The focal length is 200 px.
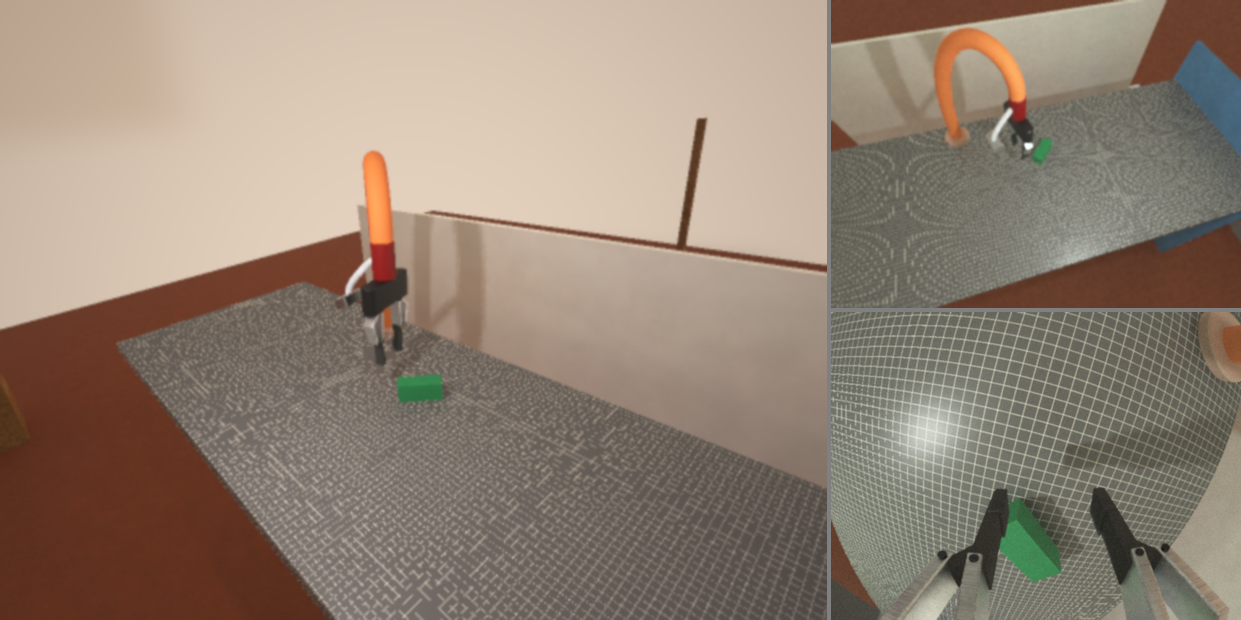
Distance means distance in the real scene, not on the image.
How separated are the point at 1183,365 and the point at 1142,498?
15.6 cm

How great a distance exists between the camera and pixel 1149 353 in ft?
0.483

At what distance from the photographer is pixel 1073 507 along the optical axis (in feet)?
0.692

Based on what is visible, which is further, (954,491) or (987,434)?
(954,491)

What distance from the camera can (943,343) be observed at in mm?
146

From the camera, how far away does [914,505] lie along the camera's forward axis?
0.701 ft

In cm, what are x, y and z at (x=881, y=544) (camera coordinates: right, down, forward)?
(-26.7, 13.7, 25.1)

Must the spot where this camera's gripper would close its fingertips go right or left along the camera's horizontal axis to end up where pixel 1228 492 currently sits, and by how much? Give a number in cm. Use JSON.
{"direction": "right", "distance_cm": 50.1}

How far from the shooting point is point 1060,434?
0.180 meters

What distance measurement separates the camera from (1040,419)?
0.175 m

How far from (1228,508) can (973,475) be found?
590mm

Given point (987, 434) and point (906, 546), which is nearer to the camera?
point (987, 434)

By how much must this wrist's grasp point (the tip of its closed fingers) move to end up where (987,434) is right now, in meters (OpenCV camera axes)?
(-0.056, -0.054, 0.046)

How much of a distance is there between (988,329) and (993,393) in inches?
2.41

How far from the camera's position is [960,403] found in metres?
0.169

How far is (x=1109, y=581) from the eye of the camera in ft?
0.880

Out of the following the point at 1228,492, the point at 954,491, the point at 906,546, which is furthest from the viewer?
the point at 1228,492

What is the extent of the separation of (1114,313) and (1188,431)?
14.7cm

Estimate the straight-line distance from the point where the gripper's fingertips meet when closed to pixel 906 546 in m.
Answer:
0.261

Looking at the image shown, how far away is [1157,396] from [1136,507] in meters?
0.127

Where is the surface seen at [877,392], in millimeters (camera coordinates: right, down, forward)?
(-176, -82, 160)

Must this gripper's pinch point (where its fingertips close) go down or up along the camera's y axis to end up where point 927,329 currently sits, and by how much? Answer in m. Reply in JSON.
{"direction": "up", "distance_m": 0.156}

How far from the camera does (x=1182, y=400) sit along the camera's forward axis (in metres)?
0.163

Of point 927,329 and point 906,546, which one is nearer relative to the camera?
point 927,329

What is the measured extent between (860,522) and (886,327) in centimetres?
30.3

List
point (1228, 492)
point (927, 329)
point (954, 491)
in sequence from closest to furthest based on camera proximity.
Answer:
point (927, 329), point (954, 491), point (1228, 492)

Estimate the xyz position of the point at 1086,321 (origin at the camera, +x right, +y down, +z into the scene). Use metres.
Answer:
(0.046, -0.127, 0.139)
